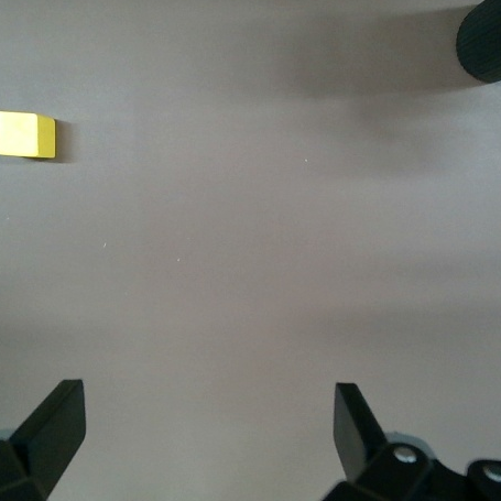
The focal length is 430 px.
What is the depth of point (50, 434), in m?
0.122
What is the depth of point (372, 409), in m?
0.579
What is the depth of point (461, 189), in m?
0.535
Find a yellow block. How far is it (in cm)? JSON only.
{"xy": [22, 132], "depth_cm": 48.5}
